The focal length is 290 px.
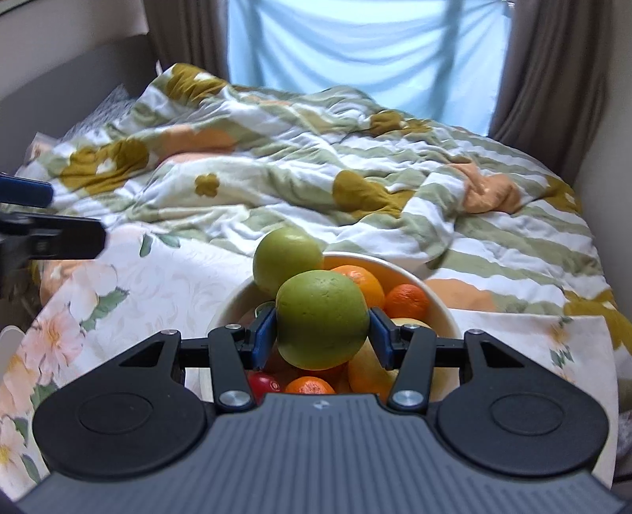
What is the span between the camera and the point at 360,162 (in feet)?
2.569

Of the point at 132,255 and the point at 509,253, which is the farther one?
the point at 509,253

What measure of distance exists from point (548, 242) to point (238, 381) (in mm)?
770

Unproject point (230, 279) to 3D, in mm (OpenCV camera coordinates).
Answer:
(-89, 36, 281)

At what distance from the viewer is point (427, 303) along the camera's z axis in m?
0.223

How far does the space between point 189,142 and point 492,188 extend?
844mm

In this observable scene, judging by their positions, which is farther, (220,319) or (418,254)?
(418,254)

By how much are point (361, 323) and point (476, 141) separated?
105.7cm

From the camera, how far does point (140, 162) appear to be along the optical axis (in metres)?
0.762

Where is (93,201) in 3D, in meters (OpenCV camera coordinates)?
(-0.643, -0.116, 0.649)

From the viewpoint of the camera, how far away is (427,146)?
817mm

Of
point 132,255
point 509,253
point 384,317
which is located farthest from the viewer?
point 509,253

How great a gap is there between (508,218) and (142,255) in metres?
0.775

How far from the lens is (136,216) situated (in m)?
0.606

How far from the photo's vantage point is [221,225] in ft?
1.954

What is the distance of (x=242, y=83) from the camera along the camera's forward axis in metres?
1.365

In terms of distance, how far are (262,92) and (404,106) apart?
0.644m

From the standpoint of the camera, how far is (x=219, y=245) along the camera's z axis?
54.9 centimetres

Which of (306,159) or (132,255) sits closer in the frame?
(132,255)

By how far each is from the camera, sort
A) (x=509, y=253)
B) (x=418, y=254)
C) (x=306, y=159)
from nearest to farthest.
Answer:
(x=418, y=254) → (x=509, y=253) → (x=306, y=159)

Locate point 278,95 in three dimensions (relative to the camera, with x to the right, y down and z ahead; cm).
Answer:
(-17.2, -61.6, 111.6)

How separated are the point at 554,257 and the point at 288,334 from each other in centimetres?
70.4

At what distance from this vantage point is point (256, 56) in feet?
4.112
